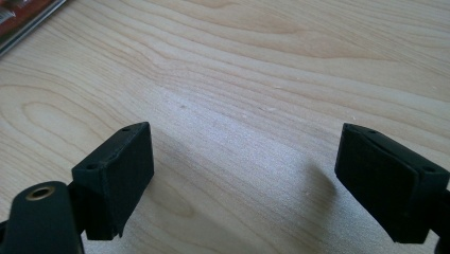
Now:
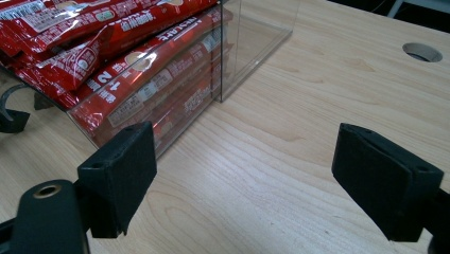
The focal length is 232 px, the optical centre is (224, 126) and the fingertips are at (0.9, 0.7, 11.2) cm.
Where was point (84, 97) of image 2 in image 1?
out of view
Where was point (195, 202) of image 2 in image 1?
[71, 92]
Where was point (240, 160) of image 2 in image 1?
[143, 35]
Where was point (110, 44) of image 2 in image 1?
out of view
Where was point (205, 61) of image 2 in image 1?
out of view
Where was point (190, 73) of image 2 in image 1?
out of view
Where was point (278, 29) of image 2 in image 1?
out of view
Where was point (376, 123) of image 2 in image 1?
out of view
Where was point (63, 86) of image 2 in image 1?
out of view
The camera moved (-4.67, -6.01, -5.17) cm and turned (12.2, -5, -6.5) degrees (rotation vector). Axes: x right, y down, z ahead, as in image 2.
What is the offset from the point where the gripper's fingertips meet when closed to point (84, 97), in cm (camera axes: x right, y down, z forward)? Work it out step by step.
In image 1: out of view, so can't triangulate
Depth by eye ≈ 13.0 cm
Right of the camera = (x - centre x) × depth / focal length = (84 - 224) × 13.0 / 232 = -7.8 cm
Down from the camera = (y - centre y) × depth / focal length = (97 - 126) × 13.0 / 232 = -1.6 cm
Offset = (right, down, depth) - fingertips = (-7.8, -1.6, 13.0) - (0.9, 0.7, 11.2) = (-8.7, -2.3, 1.8) cm
Would closing now pinch that exact spot? no
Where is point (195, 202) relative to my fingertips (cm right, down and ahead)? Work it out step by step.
In image 1: (71, 92)
Lens distortion: small
Without the rotation = (71, 92) rotated by (-12.2, 5, 6.5) degrees = (102, 127)
Disparity in x = 102 - 195 = -93 px
Pixels from centre = 102 - 224 = -122 px
Depth = (focal length × move right - pixels from centre × move ahead) / disparity = (232 × (-4.67) - (-122) × (-5.17)) / (-93) = (-1083.44 - 630.74) / (-93) = -1714.18 / (-93) = 18.4 cm
Right of the camera = (x - centre x) × depth / focal length = (195 - 224) × 18.4 / 232 = -2.3 cm
Down from the camera = (y - centre y) × depth / focal length = (202 - 126) × 18.4 / 232 = 6.0 cm
Offset = (right, down, depth) - fingertips = (-2.3, 6.0, 18.4) - (0.9, 0.7, 11.2) = (-3.2, 5.3, 7.2) cm
Would closing now pinch that exact spot? no
